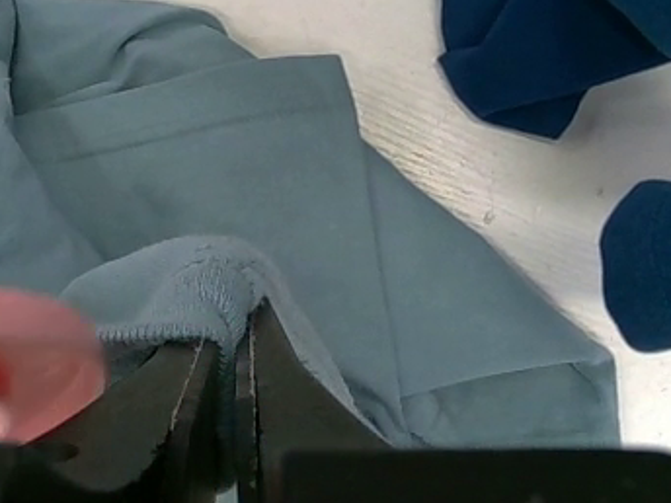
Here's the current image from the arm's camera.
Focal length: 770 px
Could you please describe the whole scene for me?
A large piece of grey-blue cloth with folds and seams lies across a whitish, slightly marked surface, and the dark jaws at the bottom have part of it bunched up between them. Dark navy pieces sit along the right side. A blurry pinkish-red object shows at the left edge.
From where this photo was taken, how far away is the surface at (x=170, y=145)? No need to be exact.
About 301 mm from the camera.
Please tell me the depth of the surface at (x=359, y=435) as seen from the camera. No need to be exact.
Estimated at 82 mm.
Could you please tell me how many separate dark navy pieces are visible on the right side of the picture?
Two separate dark navy pieces are visible there.
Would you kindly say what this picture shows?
A dark gripper is holding a pinched-up fold of grey-blue fabric above a pale surface, with some dark navy material nearby.
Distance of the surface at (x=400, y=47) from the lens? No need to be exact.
The camera is 334 mm from the surface at (x=400, y=47).
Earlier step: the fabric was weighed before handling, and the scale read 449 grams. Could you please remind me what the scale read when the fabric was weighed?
449 grams
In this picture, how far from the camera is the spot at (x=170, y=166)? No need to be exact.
301 mm or so.
